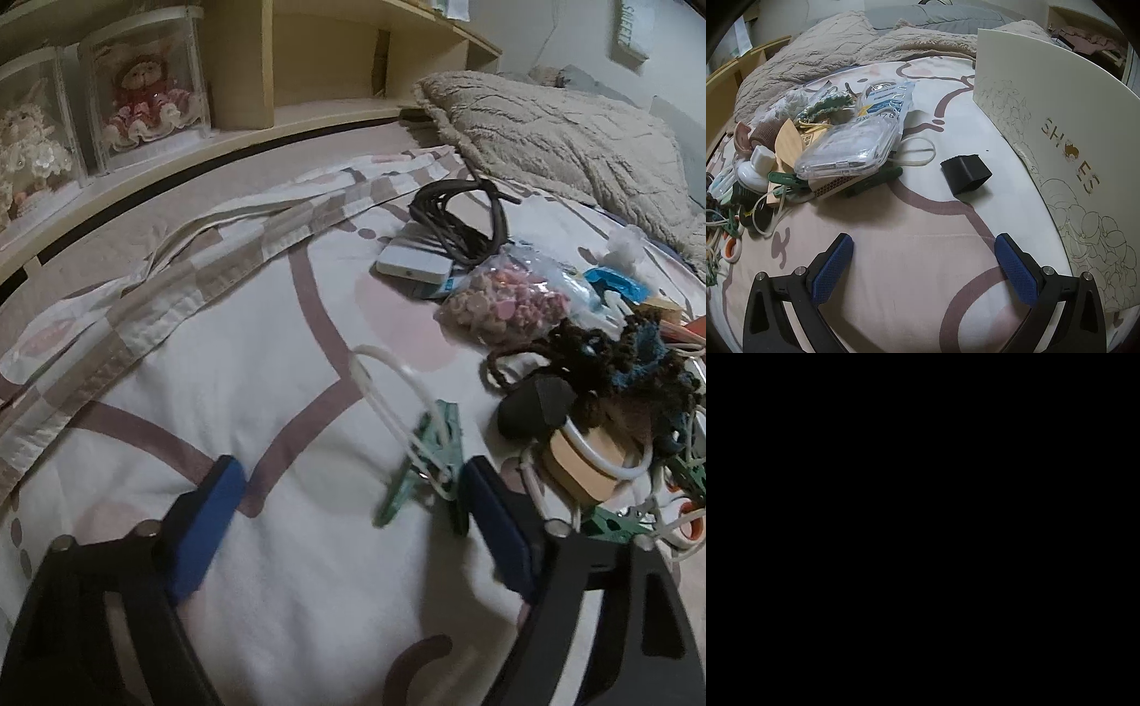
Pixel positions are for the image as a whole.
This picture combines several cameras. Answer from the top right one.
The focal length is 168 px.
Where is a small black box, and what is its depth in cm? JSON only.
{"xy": [966, 173], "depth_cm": 11.2}
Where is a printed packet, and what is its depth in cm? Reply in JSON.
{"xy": [885, 103], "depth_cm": 15.7}
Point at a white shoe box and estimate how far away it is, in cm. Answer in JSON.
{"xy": [1058, 141], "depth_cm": 8.8}
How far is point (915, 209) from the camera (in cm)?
11.8
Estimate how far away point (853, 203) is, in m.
0.122
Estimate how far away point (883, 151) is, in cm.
9.5
